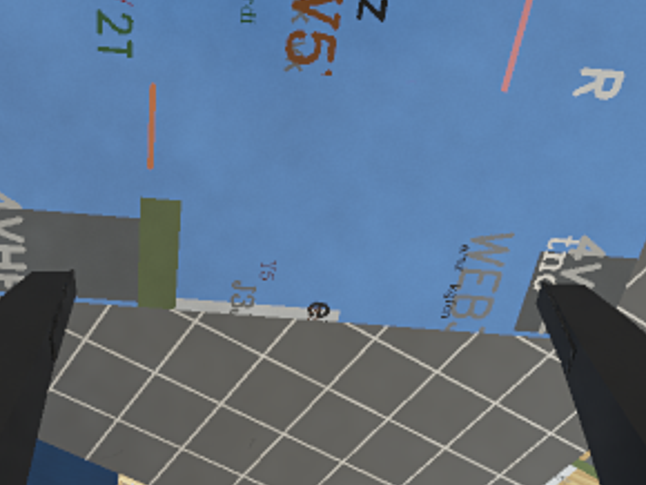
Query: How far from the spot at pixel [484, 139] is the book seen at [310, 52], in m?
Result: around 0.049 meters
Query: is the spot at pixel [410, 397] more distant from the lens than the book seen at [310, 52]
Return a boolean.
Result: true
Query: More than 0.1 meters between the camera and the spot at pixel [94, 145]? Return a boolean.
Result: true
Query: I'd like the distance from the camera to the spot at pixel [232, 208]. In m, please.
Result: around 0.216 meters
